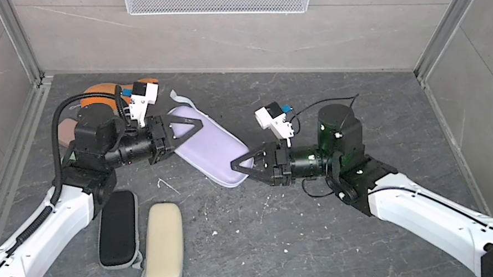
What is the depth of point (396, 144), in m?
1.070
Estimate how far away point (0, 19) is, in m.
1.077
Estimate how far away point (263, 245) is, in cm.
90.0
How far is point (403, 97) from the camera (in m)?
1.183
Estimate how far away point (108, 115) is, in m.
0.630
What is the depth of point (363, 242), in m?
0.903
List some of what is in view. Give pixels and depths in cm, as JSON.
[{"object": "white zippered umbrella sleeve", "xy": [162, 271], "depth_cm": 82.2}]
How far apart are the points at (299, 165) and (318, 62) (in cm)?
62.8
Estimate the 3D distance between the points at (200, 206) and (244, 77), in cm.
43.4
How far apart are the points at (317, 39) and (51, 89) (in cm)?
79.2
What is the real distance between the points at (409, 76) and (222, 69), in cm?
57.4
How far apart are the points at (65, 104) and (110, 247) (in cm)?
34.1
